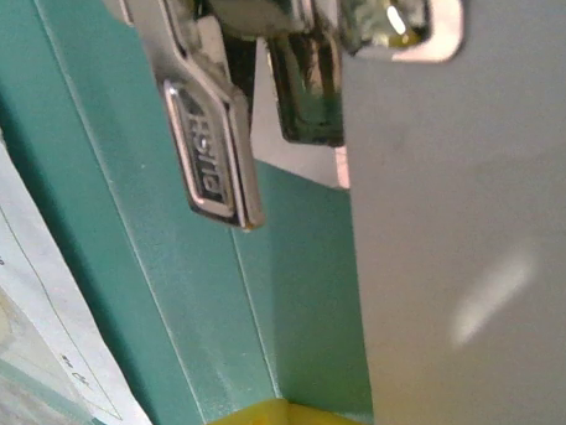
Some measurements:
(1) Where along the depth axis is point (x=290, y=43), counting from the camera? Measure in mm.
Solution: 47 millimeters
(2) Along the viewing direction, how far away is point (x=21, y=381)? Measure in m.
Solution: 0.202 meters
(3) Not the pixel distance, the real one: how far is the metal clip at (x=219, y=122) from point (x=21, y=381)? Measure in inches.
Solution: 7.8 inches
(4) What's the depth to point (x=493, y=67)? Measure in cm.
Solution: 4.0 centimeters
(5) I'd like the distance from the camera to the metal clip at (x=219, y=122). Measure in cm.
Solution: 5.2 centimeters
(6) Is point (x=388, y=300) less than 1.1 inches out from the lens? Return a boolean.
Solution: false
